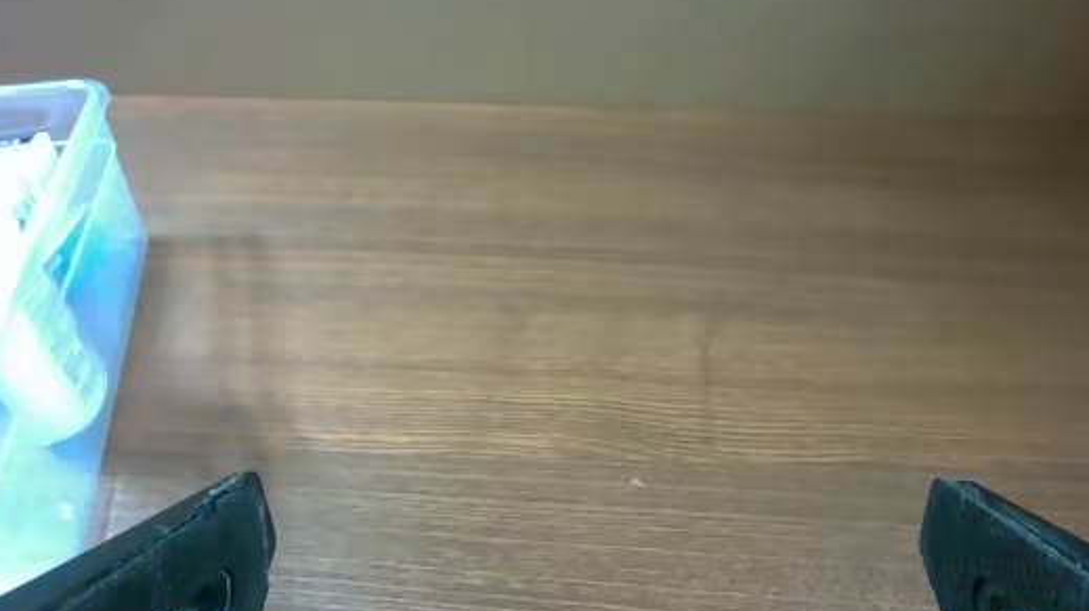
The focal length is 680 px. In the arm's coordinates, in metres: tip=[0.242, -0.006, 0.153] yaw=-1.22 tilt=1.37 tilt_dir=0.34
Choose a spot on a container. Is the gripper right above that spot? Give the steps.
Container: at (45, 219)
Where the gripper would land: below the image
Gap right in the image ≈ -0.223 m
Gap up in the image ≈ 0.168 m
Image right, in the arm's axes = (cos(yaw), sin(yaw)) = (cos(-1.22), sin(-1.22)) = (0.344, -0.939)
Image up, in the arm's axes = (-sin(yaw), cos(yaw)) = (0.939, 0.344)
Move = gap right * image right + gap up * image up = -0.223 * (0.344, -0.939) + 0.168 * (0.939, 0.344) = (0.081, 0.267) m
New position = tip + move = (0.242, -0.006) + (0.081, 0.267) = (0.323, 0.261) m
Length of the move = sqrt(0.081^2 + 0.267^2) = 0.279 m
Lined up (within 0.02 m)? 0.279 >= 0.02, so no
